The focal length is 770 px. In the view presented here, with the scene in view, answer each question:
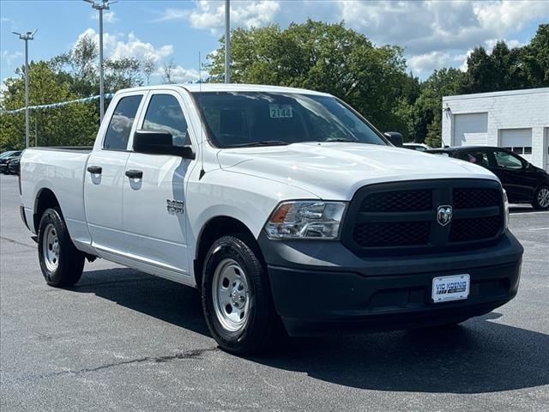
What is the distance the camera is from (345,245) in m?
4.93

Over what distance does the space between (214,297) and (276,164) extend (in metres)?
1.14

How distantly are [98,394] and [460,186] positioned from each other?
2756mm

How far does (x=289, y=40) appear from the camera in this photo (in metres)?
66.0

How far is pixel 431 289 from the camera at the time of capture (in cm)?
507

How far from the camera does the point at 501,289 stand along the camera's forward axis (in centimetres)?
551

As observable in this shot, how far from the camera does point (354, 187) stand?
16.3 feet

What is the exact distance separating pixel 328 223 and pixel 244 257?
72cm

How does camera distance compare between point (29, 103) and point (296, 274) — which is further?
point (29, 103)

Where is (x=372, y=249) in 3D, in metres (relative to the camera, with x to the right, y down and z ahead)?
(0.63, 0.28, 4.99)

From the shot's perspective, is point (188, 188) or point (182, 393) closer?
point (182, 393)

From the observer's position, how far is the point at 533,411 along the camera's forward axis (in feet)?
14.5

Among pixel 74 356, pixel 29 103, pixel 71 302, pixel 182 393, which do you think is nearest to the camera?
pixel 182 393

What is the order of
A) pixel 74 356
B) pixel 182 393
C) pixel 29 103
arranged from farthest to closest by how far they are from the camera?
pixel 29 103
pixel 74 356
pixel 182 393

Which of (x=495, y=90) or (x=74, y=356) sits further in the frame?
(x=495, y=90)

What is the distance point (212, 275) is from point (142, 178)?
4.31 feet

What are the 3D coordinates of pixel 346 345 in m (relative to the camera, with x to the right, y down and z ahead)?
(0.55, 1.08, 5.98)

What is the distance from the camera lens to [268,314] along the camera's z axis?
5.30 m

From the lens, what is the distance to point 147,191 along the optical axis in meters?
6.55

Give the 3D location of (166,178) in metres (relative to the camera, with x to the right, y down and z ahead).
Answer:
(-0.88, -0.22, 6.33)

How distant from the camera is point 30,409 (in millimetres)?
4613

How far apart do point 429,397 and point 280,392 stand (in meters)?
0.91

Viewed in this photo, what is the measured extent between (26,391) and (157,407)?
0.96 meters
